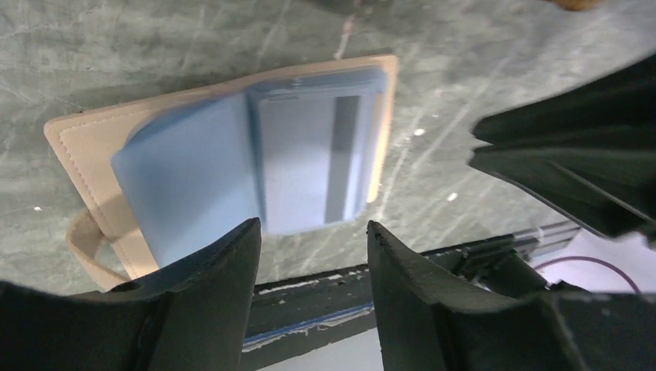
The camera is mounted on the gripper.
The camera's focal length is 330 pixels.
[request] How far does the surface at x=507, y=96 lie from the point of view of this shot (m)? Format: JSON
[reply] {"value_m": 0.259}
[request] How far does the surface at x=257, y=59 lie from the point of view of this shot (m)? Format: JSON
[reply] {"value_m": 0.149}
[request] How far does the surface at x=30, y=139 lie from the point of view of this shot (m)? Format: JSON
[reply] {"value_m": 0.125}
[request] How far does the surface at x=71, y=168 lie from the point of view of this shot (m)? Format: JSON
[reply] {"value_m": 0.138}
